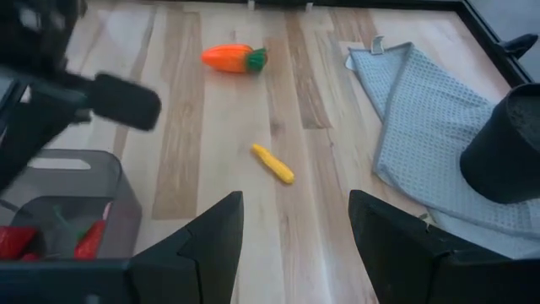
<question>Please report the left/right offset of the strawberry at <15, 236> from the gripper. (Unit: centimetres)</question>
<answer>left: 23.5</answer>
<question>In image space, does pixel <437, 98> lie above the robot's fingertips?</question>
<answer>yes</answer>
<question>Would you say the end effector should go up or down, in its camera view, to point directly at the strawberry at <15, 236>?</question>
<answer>down</answer>
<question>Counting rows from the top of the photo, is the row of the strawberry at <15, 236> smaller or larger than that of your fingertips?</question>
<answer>larger</answer>
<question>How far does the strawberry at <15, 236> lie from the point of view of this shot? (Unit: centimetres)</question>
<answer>23.9</answer>
